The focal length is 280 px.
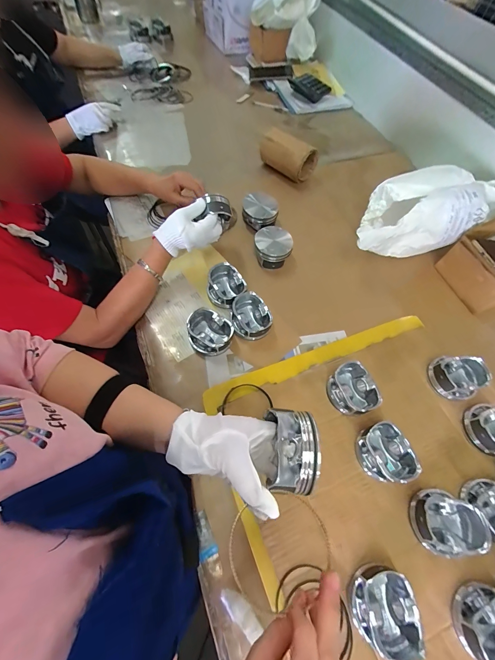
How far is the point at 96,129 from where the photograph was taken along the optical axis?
0.80 m

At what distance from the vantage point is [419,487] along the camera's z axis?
1.497ft

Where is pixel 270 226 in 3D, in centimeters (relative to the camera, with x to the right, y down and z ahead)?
(5.1, -23.6, 64.8)

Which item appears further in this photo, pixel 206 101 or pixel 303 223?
pixel 206 101

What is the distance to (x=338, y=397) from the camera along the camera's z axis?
49.7cm

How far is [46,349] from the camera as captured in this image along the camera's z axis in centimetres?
30.1

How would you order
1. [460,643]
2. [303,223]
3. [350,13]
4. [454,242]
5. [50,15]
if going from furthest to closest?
1. [50,15]
2. [350,13]
3. [303,223]
4. [454,242]
5. [460,643]

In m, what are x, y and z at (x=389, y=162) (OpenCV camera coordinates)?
(0.430, -0.510, 0.864)

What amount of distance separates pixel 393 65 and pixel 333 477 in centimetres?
121.7

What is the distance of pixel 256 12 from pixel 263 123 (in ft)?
1.27

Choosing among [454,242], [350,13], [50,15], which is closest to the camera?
[454,242]

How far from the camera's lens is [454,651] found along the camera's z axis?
37.3 cm

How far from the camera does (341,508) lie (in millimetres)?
437

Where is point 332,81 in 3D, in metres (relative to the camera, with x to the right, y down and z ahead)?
(0.312, -0.915, 1.042)

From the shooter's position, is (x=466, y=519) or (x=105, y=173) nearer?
(x=466, y=519)

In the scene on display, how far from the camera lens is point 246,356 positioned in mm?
553

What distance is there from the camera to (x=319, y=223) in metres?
0.73

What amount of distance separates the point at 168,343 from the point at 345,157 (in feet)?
2.58

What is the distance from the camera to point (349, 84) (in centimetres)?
102.0

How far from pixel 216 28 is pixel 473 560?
6.191ft

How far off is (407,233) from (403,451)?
0.41 meters

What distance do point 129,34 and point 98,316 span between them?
1.28 meters
